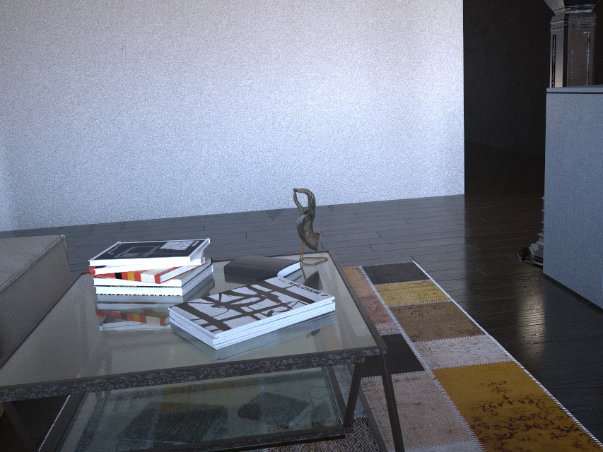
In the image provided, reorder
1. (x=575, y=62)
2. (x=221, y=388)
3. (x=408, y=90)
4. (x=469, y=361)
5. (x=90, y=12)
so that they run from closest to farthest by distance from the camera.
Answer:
(x=221, y=388), (x=469, y=361), (x=575, y=62), (x=90, y=12), (x=408, y=90)

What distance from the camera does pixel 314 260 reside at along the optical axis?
6.03 feet

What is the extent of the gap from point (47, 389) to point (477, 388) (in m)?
1.20

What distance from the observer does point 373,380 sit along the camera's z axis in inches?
75.9

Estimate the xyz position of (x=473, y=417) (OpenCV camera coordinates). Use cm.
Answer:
(46, 52, 167)

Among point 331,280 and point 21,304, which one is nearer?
point 331,280

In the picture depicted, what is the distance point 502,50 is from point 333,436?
7168 mm

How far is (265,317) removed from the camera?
1.32m

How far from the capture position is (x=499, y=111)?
7.78 m

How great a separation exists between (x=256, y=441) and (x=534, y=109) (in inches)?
253

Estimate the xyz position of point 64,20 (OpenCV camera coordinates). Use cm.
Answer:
(-163, -142, 439)

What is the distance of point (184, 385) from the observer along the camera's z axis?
157 cm

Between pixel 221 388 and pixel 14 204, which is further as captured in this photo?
pixel 14 204

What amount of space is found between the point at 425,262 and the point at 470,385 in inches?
53.1

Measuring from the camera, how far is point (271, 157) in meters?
4.72

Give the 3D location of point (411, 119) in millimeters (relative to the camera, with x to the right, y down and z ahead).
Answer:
(837, -818, 4756)

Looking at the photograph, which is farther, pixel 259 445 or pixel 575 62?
pixel 575 62

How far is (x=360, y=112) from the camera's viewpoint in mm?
4712

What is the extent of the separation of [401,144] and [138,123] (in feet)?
6.45

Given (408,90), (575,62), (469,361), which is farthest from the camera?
(408,90)

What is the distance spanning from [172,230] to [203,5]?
5.27 feet

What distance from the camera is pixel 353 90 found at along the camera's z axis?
4.67 meters

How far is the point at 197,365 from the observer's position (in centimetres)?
118
